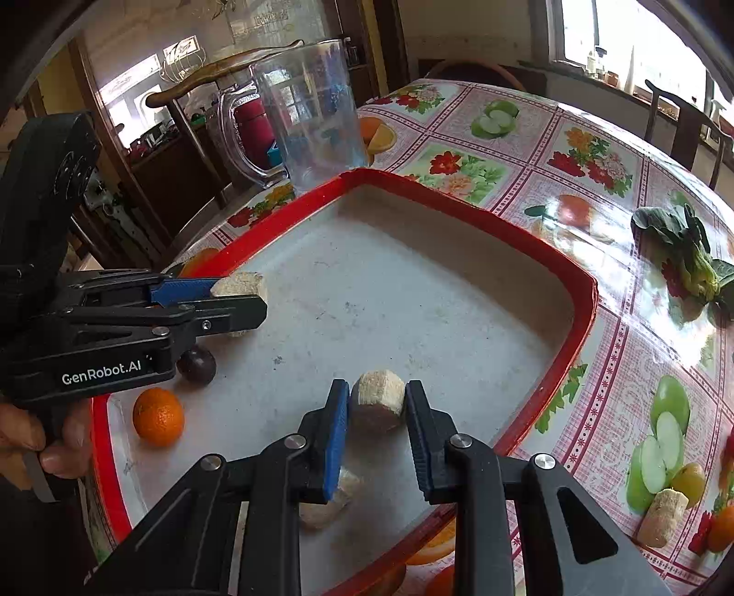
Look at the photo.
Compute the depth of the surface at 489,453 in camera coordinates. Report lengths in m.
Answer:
It's roughly 0.071 m from the lens.
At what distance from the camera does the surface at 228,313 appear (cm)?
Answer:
Roughly 12.6 cm.
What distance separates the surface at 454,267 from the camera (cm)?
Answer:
About 17.1 cm from the camera.
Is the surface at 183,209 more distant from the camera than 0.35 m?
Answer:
Yes.
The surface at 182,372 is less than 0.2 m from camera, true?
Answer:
Yes.
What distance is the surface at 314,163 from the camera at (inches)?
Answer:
Estimated at 8.6 in.
